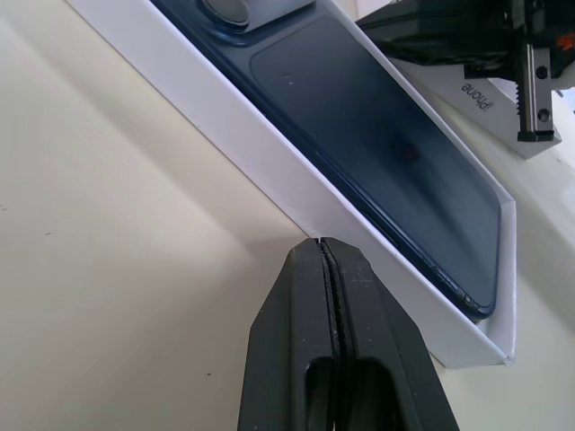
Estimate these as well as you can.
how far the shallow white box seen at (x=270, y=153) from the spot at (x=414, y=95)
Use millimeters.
The distance from the shallow white box seen at (x=270, y=153) to the spot at (x=414, y=95) is 105 mm.
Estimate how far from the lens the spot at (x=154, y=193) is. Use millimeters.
The camera is separated from the spot at (x=154, y=193) by 96 mm.
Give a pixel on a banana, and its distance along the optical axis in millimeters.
I don't see any banana in this image.
